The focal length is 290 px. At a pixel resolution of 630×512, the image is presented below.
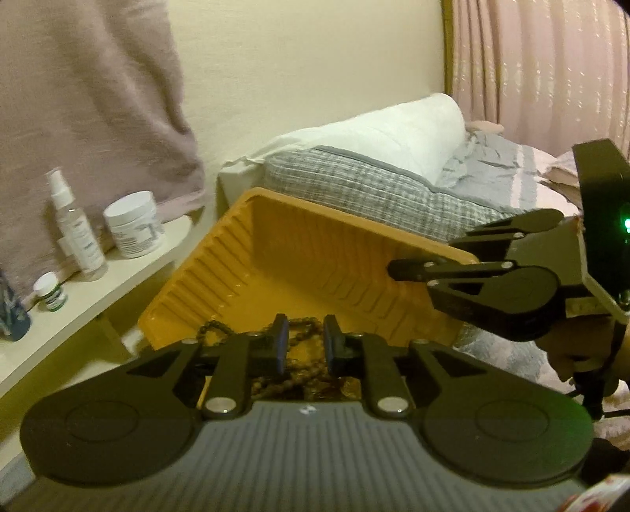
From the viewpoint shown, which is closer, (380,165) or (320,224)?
(320,224)

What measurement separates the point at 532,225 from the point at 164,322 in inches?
13.78

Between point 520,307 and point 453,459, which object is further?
point 520,307

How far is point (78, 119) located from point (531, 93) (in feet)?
7.58

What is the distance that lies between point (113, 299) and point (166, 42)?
12.31 inches

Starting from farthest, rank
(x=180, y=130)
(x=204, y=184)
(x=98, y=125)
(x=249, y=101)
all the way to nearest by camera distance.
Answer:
(x=249, y=101) → (x=204, y=184) → (x=180, y=130) → (x=98, y=125)

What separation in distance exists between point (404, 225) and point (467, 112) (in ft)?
6.52

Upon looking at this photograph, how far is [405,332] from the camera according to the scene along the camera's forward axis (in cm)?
24.5

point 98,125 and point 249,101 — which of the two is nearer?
point 98,125

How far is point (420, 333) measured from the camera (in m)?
0.24

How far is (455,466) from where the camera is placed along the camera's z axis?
0.04m

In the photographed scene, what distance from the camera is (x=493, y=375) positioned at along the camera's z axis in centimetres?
6.3

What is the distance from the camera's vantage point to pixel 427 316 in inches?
9.55

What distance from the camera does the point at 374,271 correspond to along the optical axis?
0.27 meters

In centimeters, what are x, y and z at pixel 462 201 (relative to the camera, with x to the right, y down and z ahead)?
(18.7, -5.9, 31.8)

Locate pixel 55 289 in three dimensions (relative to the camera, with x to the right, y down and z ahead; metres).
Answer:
(-0.267, 0.042, 0.224)

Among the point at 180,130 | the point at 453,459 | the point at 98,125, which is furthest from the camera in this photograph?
the point at 180,130

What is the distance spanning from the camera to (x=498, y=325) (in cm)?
12.1

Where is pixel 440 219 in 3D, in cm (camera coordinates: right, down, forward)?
(15.1, -3.5, 31.0)

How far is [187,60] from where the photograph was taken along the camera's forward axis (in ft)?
1.17

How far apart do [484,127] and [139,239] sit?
1.93 m

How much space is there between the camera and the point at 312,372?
0.21 meters

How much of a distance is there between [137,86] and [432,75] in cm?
166.3
